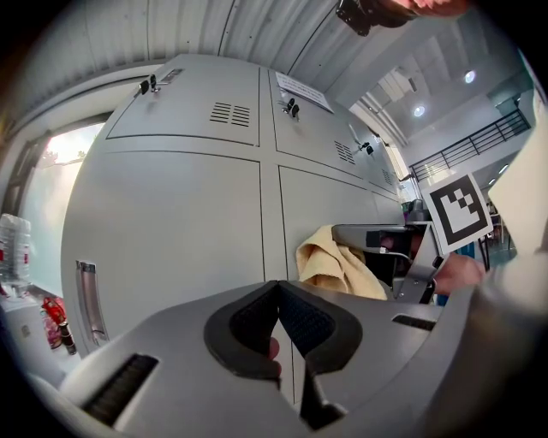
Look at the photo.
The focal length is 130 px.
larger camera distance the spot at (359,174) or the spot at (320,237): spot at (359,174)
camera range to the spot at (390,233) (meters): 0.114
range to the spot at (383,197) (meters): 0.340
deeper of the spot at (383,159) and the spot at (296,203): spot at (383,159)
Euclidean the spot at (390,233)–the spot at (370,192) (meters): 0.246
